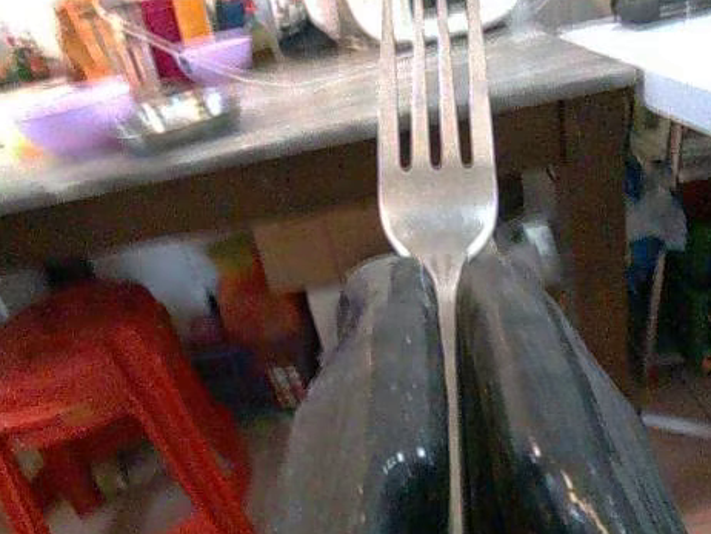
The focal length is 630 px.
Estimate the camera's range to the fork near [436, 186].
(a) 115mm
(b) 250mm
=> (a) 115mm
Which one is closer up, the point at [25, 166] or the point at [413, 417]?
(a) the point at [413, 417]
(b) the point at [25, 166]
=> (a) the point at [413, 417]
How far apart are the point at [106, 74] and the fork near [436, 186] in real space, point to point?
(a) 348mm
(b) 657mm
(c) 185mm
(d) 1239mm
=> (d) 1239mm
